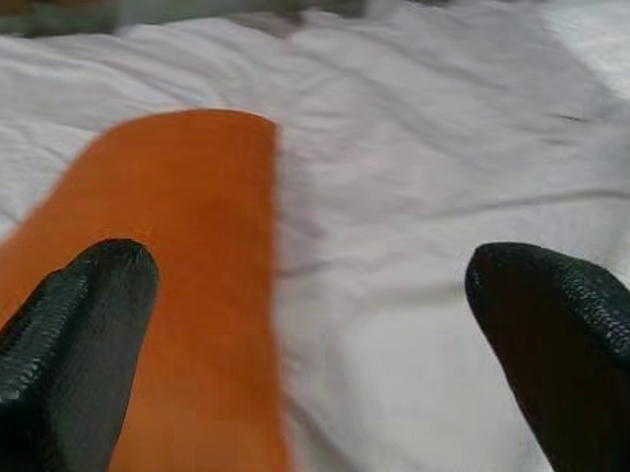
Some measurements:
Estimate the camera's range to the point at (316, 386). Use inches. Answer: ~14.0 inches
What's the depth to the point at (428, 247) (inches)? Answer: ~17.9 inches
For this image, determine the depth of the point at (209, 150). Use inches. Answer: ~18.9 inches
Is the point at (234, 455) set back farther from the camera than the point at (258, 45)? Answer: no
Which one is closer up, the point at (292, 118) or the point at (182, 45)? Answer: the point at (292, 118)
